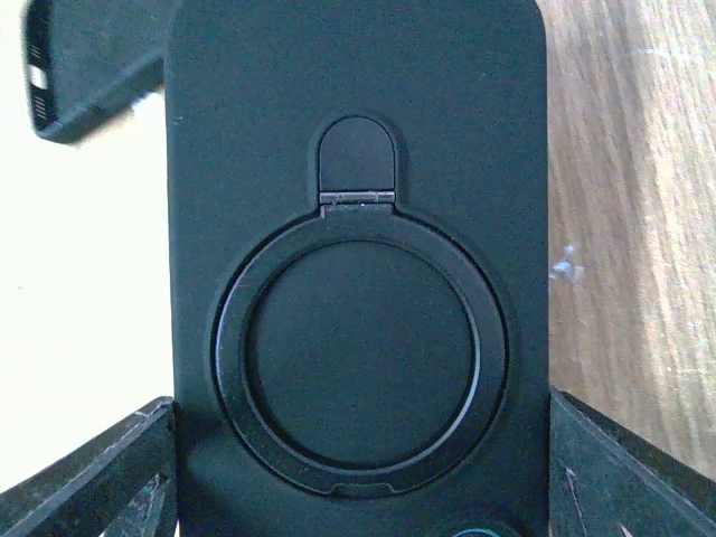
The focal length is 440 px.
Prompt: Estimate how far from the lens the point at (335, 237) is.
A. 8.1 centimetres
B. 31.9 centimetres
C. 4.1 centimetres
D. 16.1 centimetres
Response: A.

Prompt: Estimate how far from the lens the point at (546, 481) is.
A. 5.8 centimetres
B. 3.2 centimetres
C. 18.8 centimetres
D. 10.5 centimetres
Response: A.

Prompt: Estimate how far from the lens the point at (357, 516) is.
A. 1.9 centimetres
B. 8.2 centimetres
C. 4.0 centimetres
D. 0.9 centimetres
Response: B.

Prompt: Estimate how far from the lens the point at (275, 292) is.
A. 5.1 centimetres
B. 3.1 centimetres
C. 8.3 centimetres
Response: C.

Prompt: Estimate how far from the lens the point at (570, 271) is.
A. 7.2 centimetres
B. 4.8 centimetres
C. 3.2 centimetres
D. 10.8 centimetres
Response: D.

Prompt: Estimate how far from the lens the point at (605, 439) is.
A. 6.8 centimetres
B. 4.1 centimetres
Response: A.

